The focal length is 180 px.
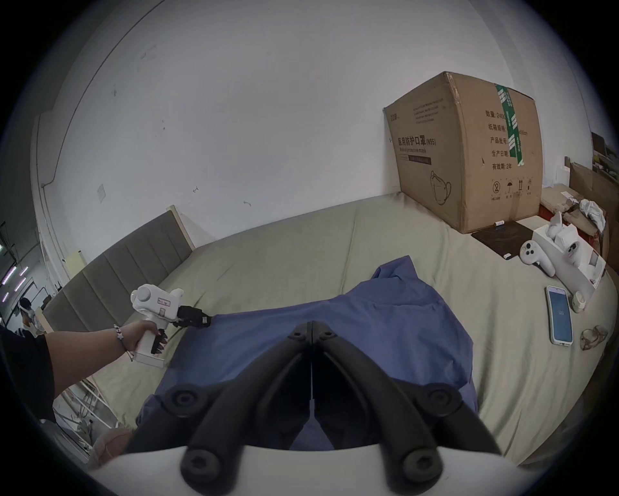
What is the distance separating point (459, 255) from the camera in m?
0.382

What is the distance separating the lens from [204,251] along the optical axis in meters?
1.082

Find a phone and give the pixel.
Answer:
[559,316]

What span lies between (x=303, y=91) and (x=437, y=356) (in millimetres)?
1178

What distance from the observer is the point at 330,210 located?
3.262 ft

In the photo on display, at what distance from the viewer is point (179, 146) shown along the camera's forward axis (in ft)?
2.972

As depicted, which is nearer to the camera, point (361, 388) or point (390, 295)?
point (361, 388)

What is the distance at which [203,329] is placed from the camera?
419 mm

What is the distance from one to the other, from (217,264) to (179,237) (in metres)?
0.619

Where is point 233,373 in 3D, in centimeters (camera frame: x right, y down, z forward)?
(-14.8, 24.3, 28.2)

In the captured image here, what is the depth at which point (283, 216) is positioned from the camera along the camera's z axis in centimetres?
112.2

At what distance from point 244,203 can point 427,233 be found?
3.309 feet

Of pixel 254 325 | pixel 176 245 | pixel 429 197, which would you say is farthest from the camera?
pixel 176 245

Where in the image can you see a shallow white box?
(570, 265)

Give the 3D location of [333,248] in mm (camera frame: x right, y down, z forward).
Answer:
(81, 2, 609)

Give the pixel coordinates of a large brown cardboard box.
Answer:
(465, 150)

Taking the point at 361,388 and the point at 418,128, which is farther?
the point at 418,128

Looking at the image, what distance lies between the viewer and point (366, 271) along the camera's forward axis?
457mm

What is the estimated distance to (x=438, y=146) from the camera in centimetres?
45.6

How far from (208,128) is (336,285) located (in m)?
1.156
